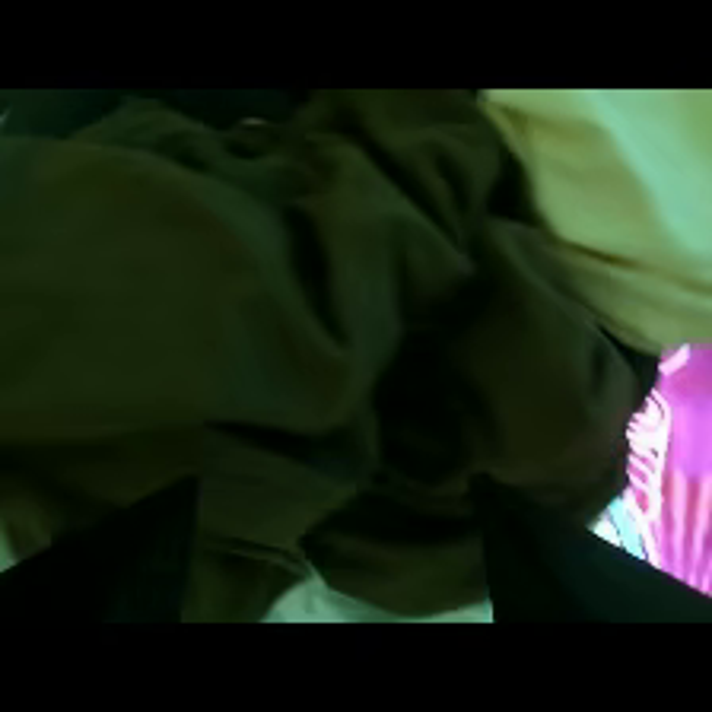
**What distance is the surface at column 624, row 532 from the camera at (millimetres)?**
414

**From the camera's viewpoint, is the surface at column 332, row 119 closer in than the surface at column 710, row 405?**
yes

**Does the surface at column 653, row 459 sit beyond the 300 mm mark from the camera?**
yes

**Check whether the distance from the camera to the surface at column 634, row 468 exceeds 720 mm.**
no

